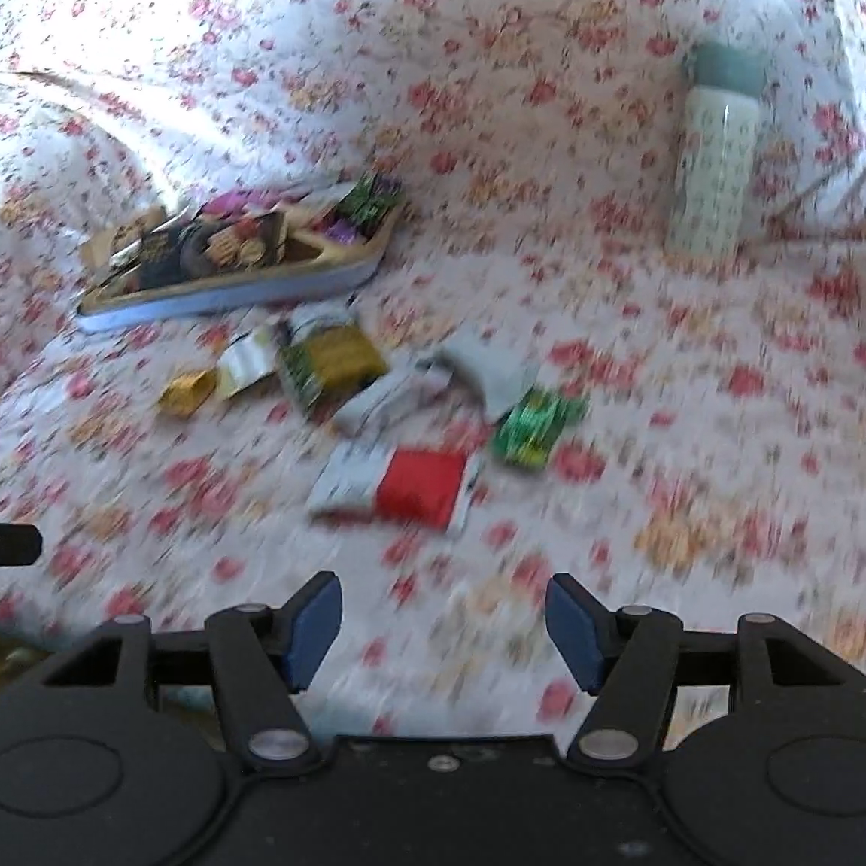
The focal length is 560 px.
Measure the width of the green foil candy at pixel (x=530, y=430) from the image. [metres] No need to be exact.
0.03 m.
Give me the range from the camera to the green foil candy at pixel (x=530, y=430). [metres] No need to be exact.
0.27 m.
